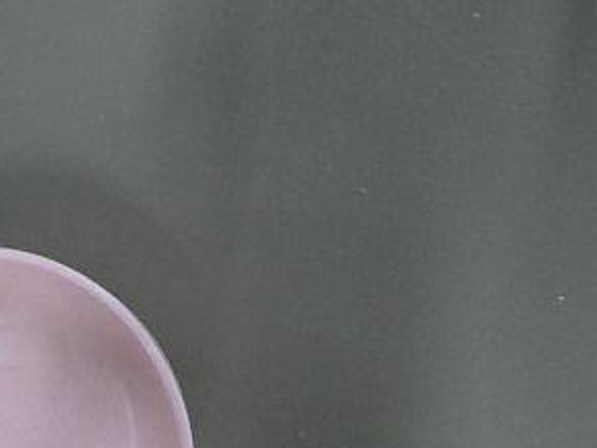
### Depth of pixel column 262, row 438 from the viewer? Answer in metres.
0.336 m

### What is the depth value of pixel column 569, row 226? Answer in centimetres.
32.8 cm

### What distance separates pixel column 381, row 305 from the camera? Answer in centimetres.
33.3 cm

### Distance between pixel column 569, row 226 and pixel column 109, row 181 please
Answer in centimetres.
16.3 cm

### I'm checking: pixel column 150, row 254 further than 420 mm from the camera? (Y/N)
N

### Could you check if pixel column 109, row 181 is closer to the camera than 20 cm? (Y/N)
N

